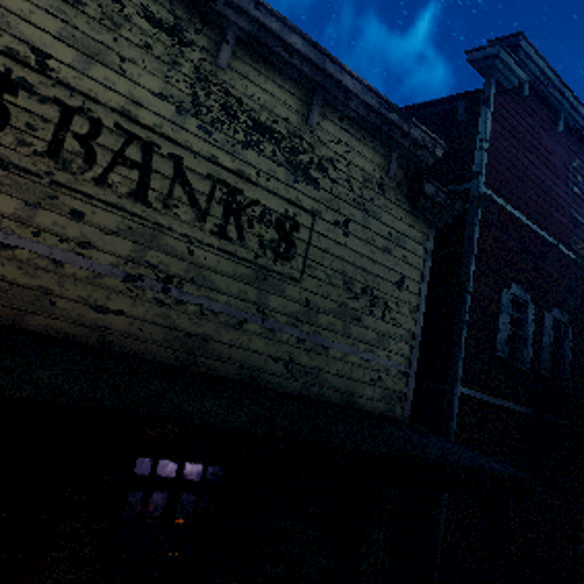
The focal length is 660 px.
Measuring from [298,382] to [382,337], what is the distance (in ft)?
6.23

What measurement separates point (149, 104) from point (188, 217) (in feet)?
4.56

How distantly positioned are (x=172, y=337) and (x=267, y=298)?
1.48 meters

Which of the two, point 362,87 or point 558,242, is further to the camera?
point 558,242

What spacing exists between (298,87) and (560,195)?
9.04m

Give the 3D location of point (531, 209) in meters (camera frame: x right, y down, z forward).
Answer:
(5.48, -1.87, 14.39)

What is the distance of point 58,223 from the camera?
6992 mm

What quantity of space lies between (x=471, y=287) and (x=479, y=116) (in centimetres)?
372

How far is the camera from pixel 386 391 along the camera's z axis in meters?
10.5

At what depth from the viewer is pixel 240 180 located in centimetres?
856

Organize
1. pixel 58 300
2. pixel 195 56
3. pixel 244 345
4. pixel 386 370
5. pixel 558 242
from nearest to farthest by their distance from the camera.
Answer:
pixel 58 300 < pixel 195 56 < pixel 244 345 < pixel 386 370 < pixel 558 242

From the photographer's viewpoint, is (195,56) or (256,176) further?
(256,176)

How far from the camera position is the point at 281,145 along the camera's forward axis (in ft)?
29.6

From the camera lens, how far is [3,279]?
6.64 meters

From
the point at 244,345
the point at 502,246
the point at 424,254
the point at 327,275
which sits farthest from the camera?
the point at 502,246

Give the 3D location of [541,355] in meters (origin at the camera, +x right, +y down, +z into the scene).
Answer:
(5.57, 1.41, 14.39)

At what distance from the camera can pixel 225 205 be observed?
27.6 ft

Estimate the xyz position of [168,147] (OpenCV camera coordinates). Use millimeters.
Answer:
(-1418, -1713, 7824)

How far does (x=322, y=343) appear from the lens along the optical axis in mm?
9545

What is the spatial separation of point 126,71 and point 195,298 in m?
2.71

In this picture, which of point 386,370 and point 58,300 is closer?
point 58,300

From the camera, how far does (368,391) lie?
10.2 m

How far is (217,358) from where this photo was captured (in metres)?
8.32
